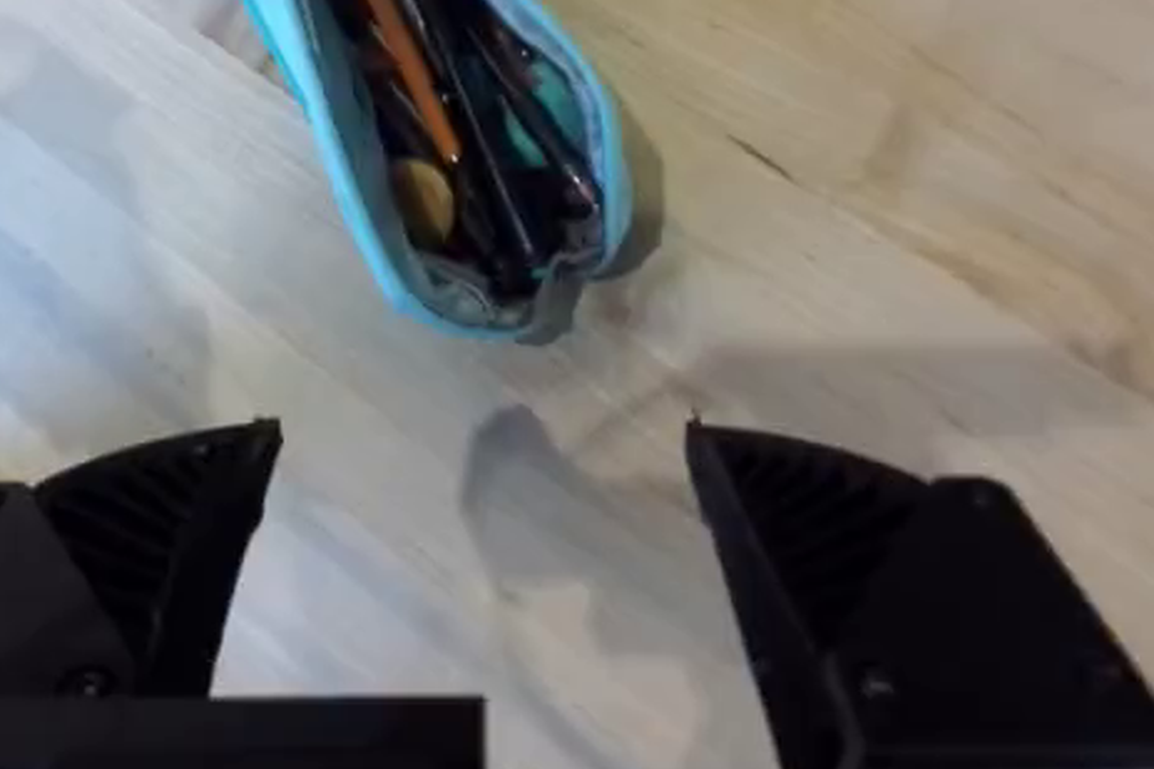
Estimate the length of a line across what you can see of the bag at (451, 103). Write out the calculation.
True span: about 9.2 cm
Edges: (323, 164), (578, 45)
Span in pixels = sqrt((578 - 323)^2 + (164 - 45)^2) = 281 px
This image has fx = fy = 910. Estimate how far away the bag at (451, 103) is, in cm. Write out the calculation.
Distance from the camera = focal length * true span / span in pixels = 910 * 9.2 / 281 = 29.8 cm
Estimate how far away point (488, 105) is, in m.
0.36
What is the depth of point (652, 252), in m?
0.38
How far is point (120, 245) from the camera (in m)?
0.44
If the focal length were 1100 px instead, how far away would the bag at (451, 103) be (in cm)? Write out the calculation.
Distance from the camera = focal length * true span / span in pixels = 1100 * 9.2 / 281 = 36.0 cm
